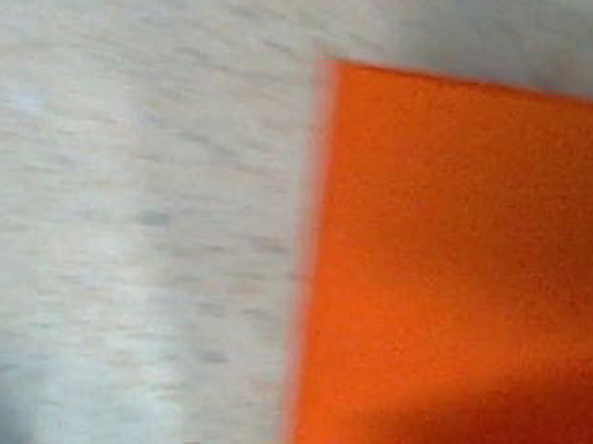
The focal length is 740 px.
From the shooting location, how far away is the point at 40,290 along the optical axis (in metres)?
0.233

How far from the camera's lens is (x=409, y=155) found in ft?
0.430

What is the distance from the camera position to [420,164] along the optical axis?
129mm

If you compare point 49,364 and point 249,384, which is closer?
point 249,384

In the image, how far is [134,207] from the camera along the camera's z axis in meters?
0.193

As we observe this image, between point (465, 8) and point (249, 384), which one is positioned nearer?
point (465, 8)

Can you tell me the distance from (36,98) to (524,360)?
16.3 centimetres

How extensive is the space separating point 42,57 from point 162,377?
0.102m

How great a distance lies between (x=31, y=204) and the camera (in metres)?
0.230

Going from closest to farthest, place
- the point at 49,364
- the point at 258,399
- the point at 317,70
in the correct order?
the point at 317,70
the point at 258,399
the point at 49,364

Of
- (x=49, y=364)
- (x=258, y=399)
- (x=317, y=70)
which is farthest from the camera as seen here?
(x=49, y=364)

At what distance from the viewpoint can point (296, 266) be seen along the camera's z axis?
15.9 cm

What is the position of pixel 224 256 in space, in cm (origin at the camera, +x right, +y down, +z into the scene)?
(-1.7, 0.8, 17.3)

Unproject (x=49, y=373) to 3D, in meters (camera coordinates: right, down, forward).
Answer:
(-0.081, 0.050, 0.235)

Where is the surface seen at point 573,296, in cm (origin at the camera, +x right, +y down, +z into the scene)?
(4.0, 1.1, 11.4)

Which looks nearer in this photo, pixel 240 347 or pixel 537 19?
pixel 537 19

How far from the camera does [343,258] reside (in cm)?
14.5

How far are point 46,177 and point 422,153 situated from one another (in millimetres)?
135

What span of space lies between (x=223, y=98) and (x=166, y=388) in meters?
0.080

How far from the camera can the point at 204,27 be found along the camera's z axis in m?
0.168

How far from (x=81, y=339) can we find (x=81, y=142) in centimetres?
6.1

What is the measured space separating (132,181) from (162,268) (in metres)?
0.025

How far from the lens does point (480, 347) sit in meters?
0.125
